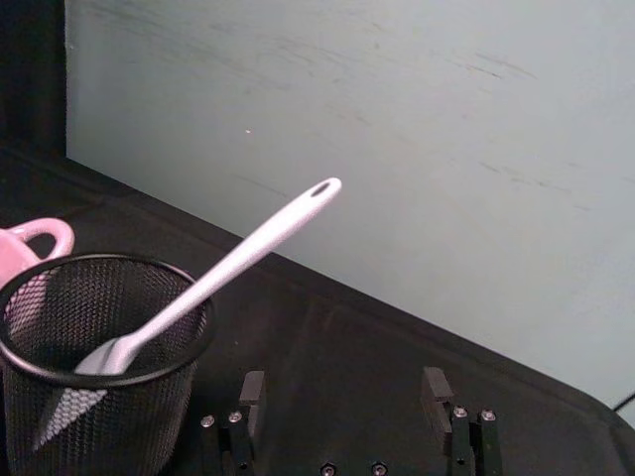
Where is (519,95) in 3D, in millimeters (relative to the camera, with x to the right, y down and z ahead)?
(309, -219, 592)

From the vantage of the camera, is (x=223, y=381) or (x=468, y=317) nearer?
(x=223, y=381)

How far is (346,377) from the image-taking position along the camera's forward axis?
13.03 inches

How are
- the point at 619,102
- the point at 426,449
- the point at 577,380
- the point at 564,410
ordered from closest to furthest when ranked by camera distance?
1. the point at 426,449
2. the point at 564,410
3. the point at 619,102
4. the point at 577,380

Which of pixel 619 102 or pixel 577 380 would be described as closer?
pixel 619 102

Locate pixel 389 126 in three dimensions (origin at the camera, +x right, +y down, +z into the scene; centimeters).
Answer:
(12.3, -19.1, 66.3)

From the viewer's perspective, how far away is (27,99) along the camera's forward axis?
765mm

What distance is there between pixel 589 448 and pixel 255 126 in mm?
660

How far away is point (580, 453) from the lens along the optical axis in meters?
0.338

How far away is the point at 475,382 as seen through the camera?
1.218 ft

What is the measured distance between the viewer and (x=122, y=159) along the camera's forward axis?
845 mm

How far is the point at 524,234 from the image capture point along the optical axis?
66.4 centimetres

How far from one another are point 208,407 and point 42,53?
0.793m

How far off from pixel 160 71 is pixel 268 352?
0.644m

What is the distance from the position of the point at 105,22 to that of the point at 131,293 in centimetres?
74.0

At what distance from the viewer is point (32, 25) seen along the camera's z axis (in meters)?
0.711

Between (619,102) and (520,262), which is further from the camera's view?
(520,262)

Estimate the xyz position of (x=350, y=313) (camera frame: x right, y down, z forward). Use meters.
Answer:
(0.034, 0.077, 0.400)

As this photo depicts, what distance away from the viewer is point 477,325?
751 millimetres

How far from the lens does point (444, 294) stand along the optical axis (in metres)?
0.747

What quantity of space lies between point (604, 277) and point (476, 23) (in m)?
0.464

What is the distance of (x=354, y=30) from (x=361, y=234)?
0.352 m

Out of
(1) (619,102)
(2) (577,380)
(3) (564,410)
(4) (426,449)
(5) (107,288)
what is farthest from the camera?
(2) (577,380)
